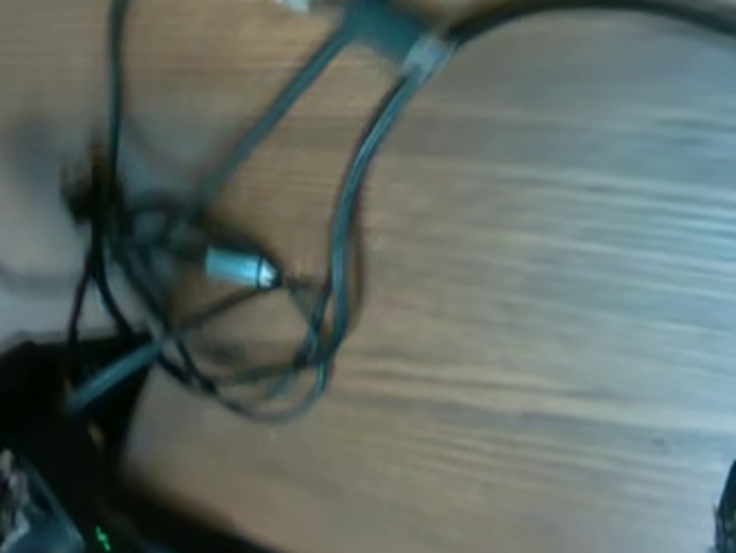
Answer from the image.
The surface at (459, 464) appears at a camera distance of 284 mm.
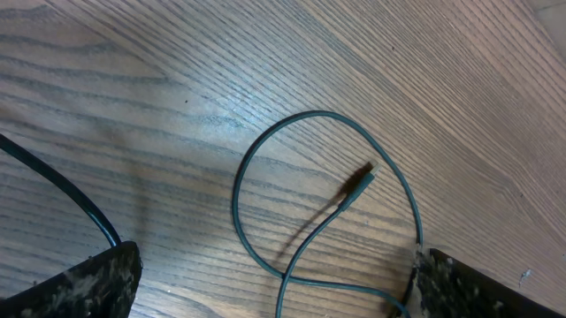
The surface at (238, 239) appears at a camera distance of 206 mm.
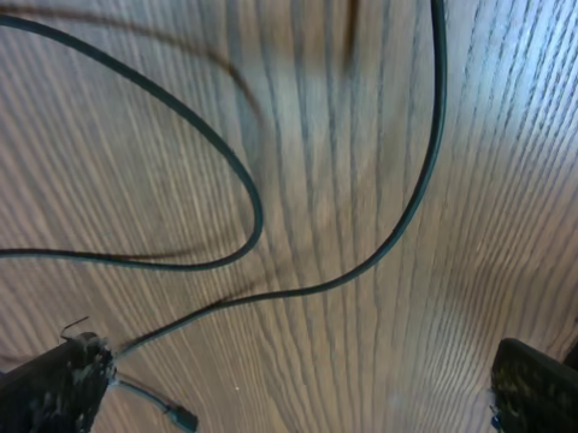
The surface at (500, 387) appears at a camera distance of 90 mm.
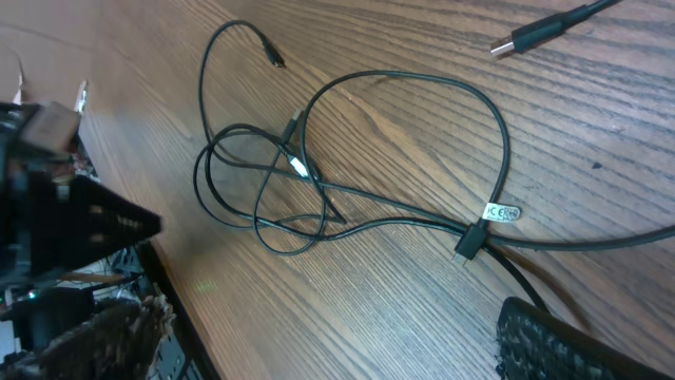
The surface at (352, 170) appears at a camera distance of 287 mm.
